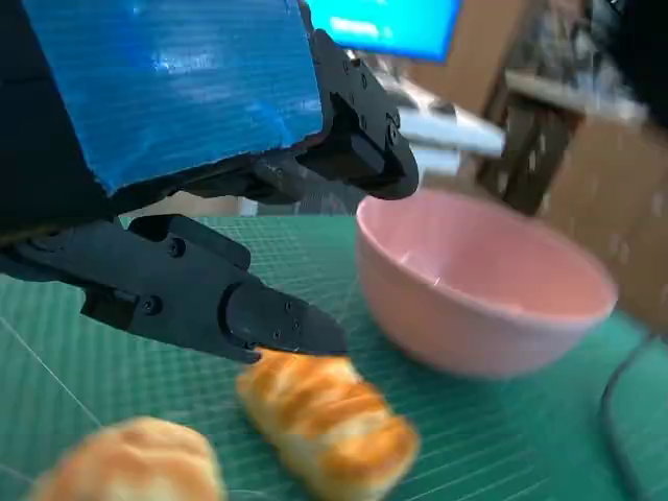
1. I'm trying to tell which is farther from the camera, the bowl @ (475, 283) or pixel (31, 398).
bowl @ (475, 283)
